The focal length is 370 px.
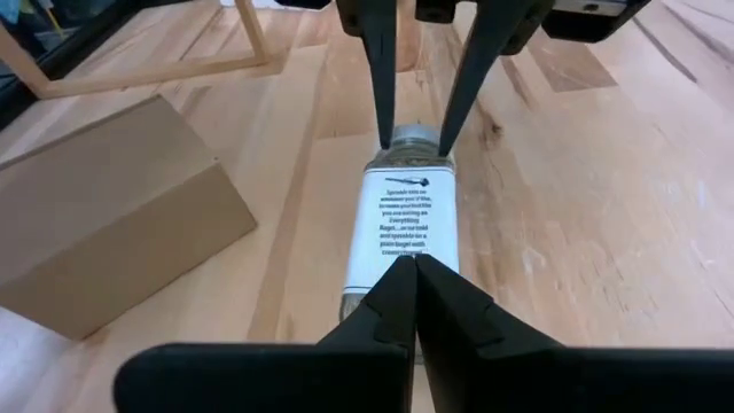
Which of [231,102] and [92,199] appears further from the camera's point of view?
[231,102]

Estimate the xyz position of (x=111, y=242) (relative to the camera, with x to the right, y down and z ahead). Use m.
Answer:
(-0.125, 0.014, 0.178)

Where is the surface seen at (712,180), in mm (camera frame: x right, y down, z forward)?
(201, -19, 215)

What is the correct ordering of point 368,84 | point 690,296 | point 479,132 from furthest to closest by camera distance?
point 368,84 > point 479,132 > point 690,296

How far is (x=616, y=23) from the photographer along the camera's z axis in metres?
0.17

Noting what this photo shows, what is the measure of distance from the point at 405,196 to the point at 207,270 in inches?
5.02

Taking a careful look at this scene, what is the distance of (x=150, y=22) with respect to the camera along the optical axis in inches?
22.82

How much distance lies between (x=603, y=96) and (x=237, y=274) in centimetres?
29.4

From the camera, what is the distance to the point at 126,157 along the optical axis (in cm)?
21.1

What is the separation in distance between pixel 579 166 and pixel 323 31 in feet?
1.12

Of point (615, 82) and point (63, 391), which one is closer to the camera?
point (63, 391)

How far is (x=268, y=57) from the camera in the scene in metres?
0.41

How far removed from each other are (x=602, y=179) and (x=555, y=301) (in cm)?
9.7

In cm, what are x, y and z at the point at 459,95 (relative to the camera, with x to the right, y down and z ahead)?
(4.3, -5.6, 17.9)

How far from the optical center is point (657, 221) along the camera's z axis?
0.20 metres

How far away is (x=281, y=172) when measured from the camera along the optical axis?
0.27m

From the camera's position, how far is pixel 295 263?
213 millimetres

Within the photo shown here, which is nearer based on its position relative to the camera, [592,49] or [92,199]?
[92,199]

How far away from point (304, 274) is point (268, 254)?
0.03 m

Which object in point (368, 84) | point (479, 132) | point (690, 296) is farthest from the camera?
point (368, 84)

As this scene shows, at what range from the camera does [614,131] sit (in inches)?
10.06

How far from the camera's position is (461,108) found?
17.9 cm

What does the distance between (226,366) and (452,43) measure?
40.6 centimetres
